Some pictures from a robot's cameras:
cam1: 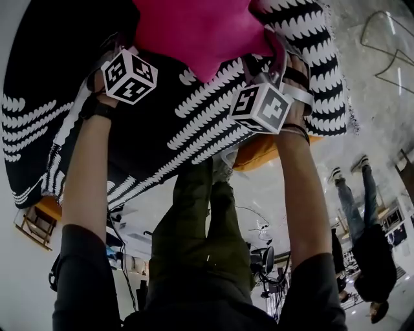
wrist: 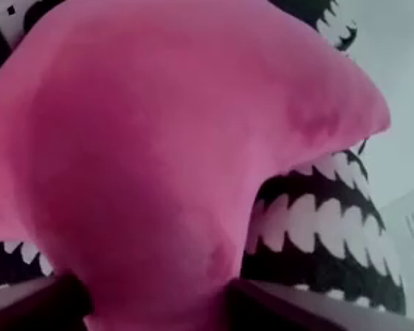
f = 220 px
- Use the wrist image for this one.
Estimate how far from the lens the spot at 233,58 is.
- Around 8.5 cm
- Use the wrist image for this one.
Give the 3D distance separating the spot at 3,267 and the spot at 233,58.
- Around 18.3 cm
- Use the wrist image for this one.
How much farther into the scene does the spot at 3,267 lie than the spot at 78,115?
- Around 3.4 cm
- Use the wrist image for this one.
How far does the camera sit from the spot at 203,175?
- Around 7.8 cm
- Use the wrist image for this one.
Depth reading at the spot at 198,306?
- Around 7.4 cm
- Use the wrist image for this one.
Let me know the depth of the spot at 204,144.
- Around 7.9 cm
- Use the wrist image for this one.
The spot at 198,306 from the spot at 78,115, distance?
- Around 8.2 cm
